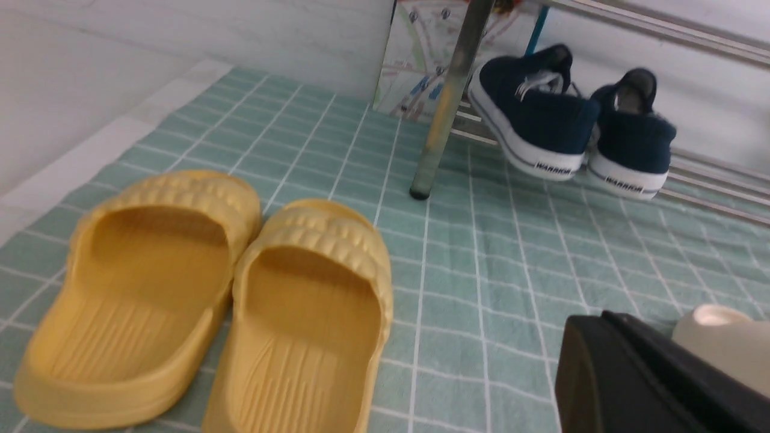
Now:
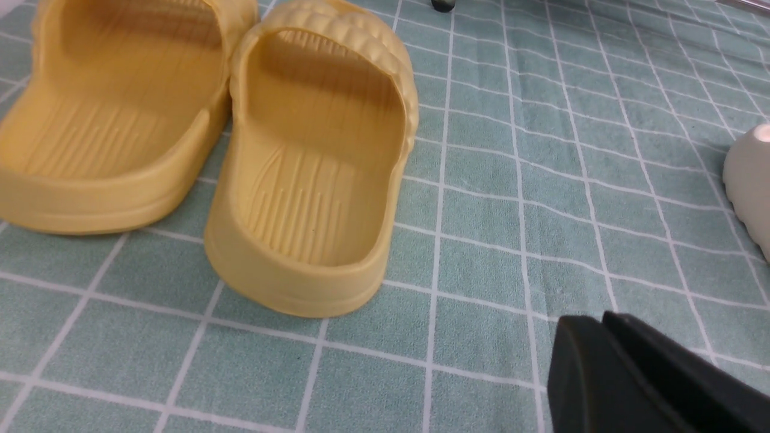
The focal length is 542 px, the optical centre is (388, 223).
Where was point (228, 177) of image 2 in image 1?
[226, 374]
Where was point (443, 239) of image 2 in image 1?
[415, 422]
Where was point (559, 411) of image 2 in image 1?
on the gripper
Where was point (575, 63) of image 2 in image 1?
[535, 244]
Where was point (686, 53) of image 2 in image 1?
[636, 232]
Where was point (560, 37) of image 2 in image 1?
[522, 220]
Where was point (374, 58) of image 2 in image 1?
[355, 266]
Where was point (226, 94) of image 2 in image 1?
[228, 293]
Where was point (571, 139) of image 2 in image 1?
[532, 319]
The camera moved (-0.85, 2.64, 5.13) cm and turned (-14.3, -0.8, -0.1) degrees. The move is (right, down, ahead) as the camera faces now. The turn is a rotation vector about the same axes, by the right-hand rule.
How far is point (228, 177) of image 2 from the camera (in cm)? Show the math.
Match in image 1: (226, 374)
Lens distortion: small
Corrected for the turn = (226, 374) rotated by (14.3, 0.8, 0.1) degrees = (240, 234)
Parallax in y = 234 − 177 = 57 px
Pixels from centre = 234 − 223 = 11 px
Depth = (focal length × move down − pixels from centre × move ahead) / parallax = (542 × 2.64 − 11 × 5.13) / 57 = (1430.88 − 56.43) / 57 = 1374.45 / 57 = 24.1 cm
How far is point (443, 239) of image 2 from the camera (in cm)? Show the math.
Match in image 1: (415, 422)
Lens distortion: small
Corrected for the turn = (415, 422) rotated by (14.3, 0.8, 0.1) degrees = (421, 279)
Parallax in y = 279 − 239 = 40 px
Pixels from centre = 279 − 223 = 56 px
Depth = (focal length × move down − pixels from centre × move ahead) / parallax = (542 × 2.64 − 56 × 5.13) / 40 = (1430.88 − 287.28) / 40 = 1143.6 / 40 = 28.6 cm
